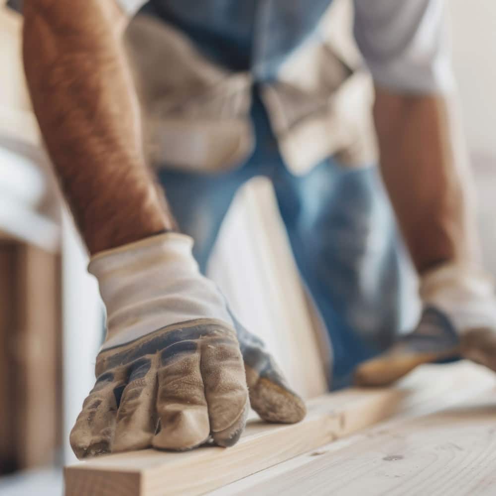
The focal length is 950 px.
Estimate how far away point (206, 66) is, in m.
1.100
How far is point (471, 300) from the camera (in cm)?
98.8
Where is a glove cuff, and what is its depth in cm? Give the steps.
Pixel: (153, 287)
Endpoints: (99, 289), (215, 286)
Apparent span = √((215 − 99)² + (289 − 286)²) = 116 px
Real span ≈ 9.2 cm
Depth = focal length × real span / apparent span = 950 × 9.2 / 116 = 75.3 cm
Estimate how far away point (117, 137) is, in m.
0.800
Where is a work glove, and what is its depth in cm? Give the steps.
Pixel: (173, 358)
Endpoints: (126, 245), (219, 445)
Apparent span = √((219 − 126)² + (445 − 245)²) = 221 px
Real span ≈ 16.7 cm
Depth = focal length × real span / apparent span = 950 × 16.7 / 221 = 71.8 cm
